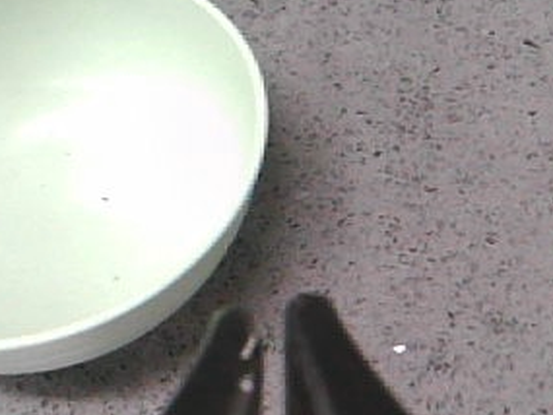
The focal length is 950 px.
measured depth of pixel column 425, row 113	33.3 cm
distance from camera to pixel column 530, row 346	28.4 cm
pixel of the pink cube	no pink cube in this image
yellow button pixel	not visible
